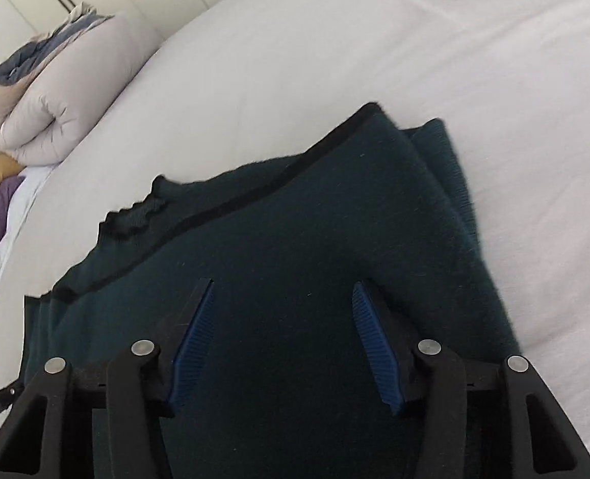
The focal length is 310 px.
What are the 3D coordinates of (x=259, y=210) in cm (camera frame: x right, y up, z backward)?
(-2.2, 1.8, -19.7)

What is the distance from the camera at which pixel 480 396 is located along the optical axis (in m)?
0.068

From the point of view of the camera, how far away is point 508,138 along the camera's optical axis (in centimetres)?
14.5

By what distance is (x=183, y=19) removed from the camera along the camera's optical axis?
5.320 feet

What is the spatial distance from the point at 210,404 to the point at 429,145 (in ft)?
0.617

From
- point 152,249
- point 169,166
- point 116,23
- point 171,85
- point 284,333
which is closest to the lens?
point 284,333

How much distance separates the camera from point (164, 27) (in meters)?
1.654

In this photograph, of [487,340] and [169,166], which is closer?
[487,340]

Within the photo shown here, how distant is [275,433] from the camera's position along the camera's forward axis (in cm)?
13.0

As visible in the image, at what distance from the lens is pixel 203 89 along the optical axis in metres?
0.401

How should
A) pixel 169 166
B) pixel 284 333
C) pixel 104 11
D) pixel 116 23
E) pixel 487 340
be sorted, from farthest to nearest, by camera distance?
1. pixel 104 11
2. pixel 116 23
3. pixel 169 166
4. pixel 284 333
5. pixel 487 340

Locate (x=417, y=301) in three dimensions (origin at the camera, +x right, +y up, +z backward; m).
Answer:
(0.051, -0.027, -0.124)

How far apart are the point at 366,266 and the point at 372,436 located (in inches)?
3.06

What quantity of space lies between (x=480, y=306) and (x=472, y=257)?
2.2 cm

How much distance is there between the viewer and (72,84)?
71.7cm

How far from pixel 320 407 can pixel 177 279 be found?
5.12 inches

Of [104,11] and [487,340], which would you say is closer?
[487,340]

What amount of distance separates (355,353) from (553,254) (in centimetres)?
10.3

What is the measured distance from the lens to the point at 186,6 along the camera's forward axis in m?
1.547

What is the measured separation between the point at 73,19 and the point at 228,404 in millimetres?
1451

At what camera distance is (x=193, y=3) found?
5.048 feet

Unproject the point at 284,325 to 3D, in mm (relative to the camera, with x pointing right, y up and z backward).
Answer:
(-5, -43, -153)

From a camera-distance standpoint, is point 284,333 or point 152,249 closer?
point 284,333
